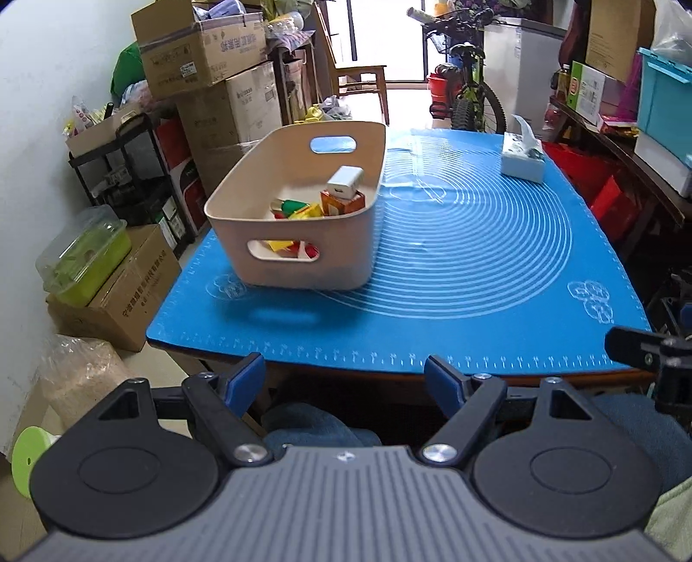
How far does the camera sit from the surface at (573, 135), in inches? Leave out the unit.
42.6

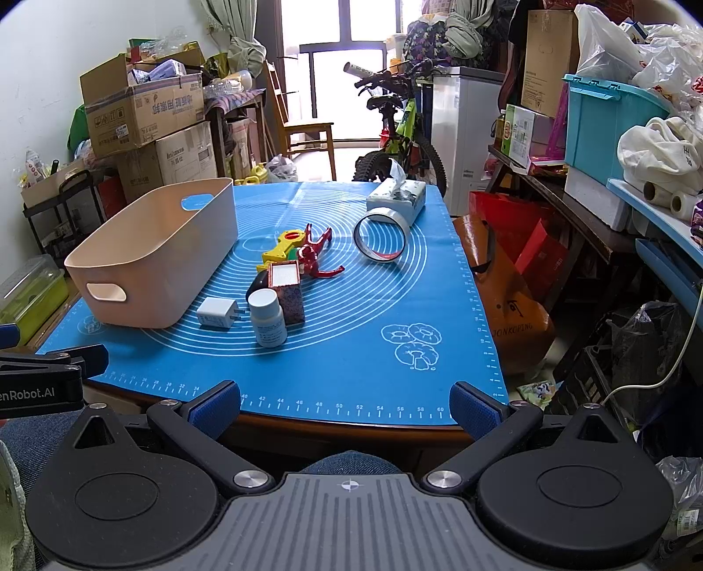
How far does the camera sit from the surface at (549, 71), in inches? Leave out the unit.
28.5

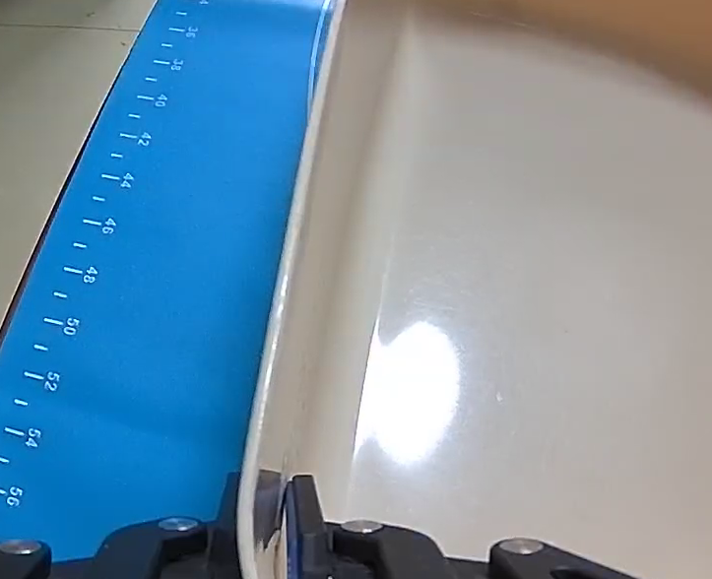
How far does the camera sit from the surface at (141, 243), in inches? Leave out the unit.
9.6

